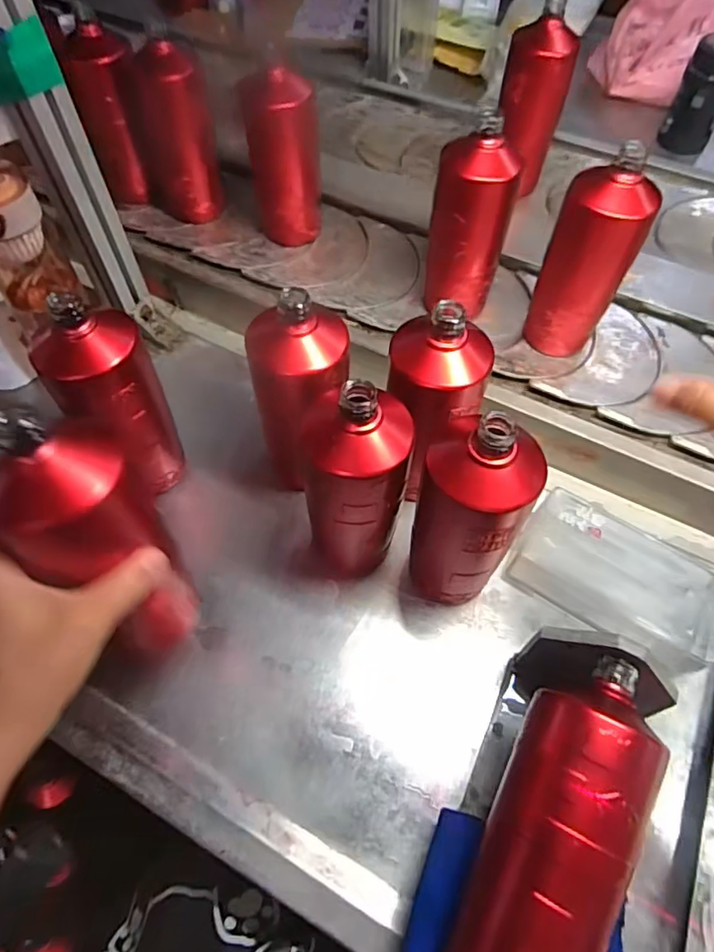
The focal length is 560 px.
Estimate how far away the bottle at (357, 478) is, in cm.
45.1
